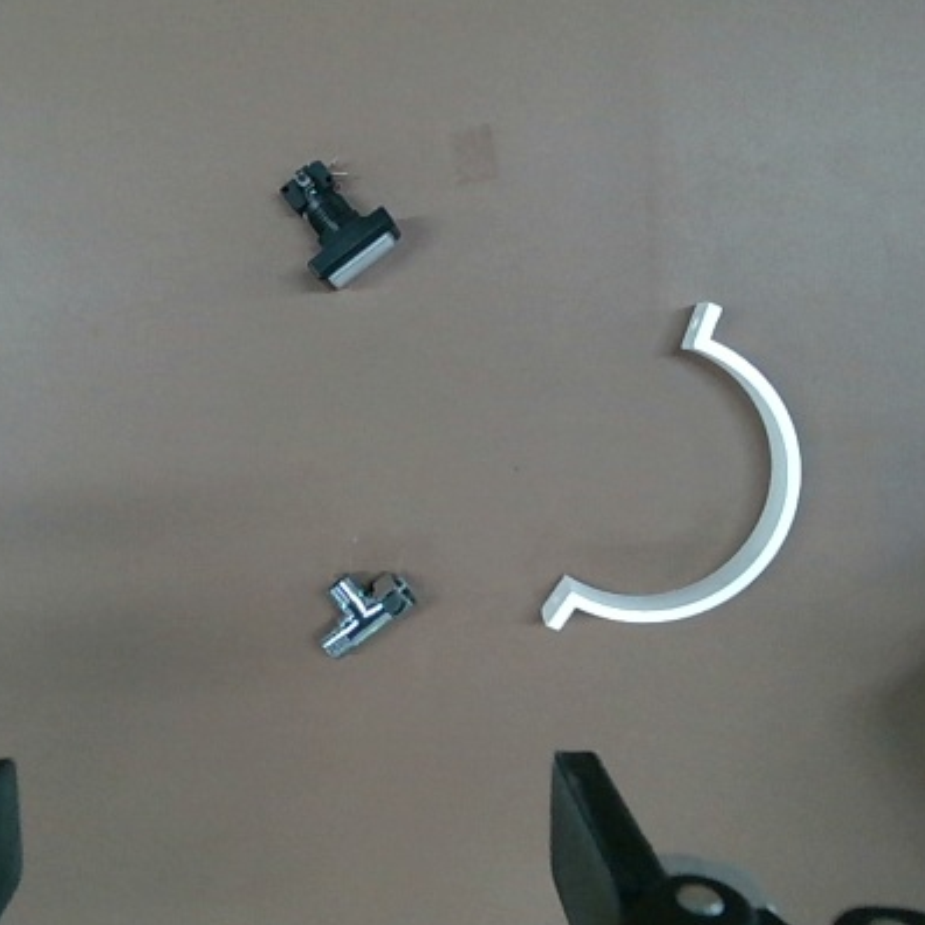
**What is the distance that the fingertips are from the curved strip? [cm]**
about 38.9 cm

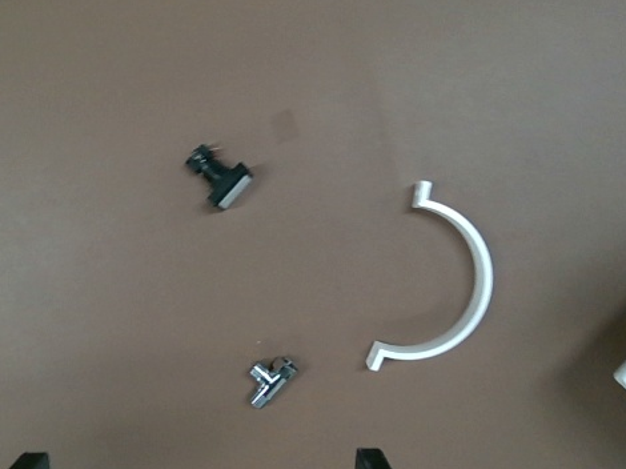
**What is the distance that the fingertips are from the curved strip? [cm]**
about 41.1 cm

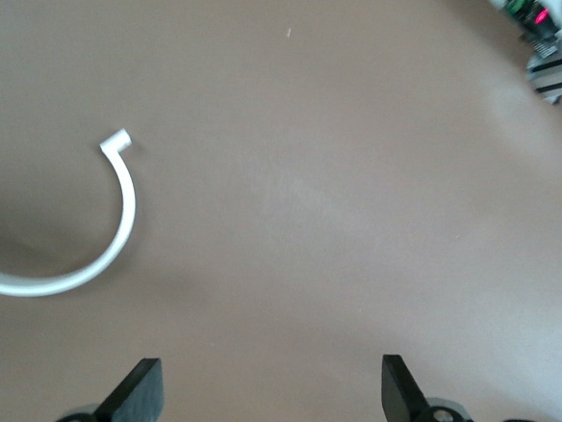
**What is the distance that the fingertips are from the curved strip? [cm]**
about 29.0 cm

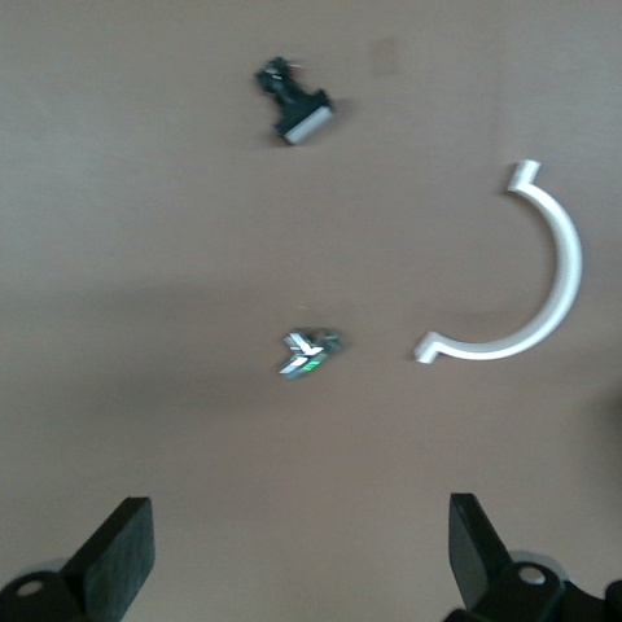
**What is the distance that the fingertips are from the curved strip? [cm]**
about 34.7 cm

